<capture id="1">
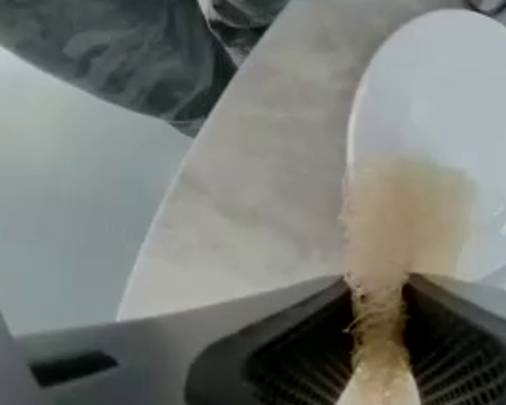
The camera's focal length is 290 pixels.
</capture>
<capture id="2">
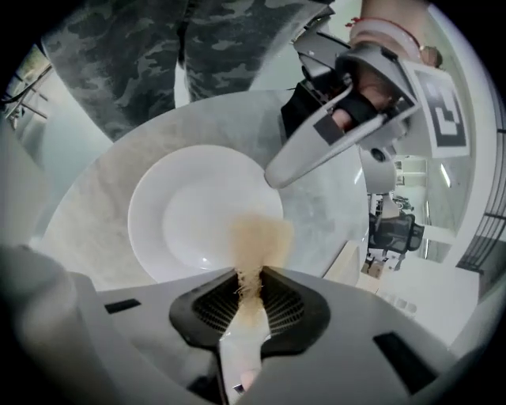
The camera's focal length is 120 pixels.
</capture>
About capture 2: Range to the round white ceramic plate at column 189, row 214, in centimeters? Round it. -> 10 centimeters, roughly.
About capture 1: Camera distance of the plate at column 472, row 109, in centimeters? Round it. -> 13 centimeters from the camera.
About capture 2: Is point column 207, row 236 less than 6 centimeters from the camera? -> nope
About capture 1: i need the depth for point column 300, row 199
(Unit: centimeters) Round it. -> Estimated at 14 centimeters.
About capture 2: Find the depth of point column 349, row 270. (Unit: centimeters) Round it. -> Depth: 27 centimeters.
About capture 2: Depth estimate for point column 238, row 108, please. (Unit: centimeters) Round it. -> I'd estimate 12 centimeters.
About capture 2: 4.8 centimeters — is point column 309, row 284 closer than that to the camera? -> nope
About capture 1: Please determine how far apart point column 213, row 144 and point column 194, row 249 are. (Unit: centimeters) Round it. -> approx 5 centimeters
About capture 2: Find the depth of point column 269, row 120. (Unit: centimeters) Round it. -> 13 centimeters.
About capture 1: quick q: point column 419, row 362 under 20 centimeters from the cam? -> yep
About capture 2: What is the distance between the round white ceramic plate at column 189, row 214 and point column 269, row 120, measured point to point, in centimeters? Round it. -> Looks like 15 centimeters.
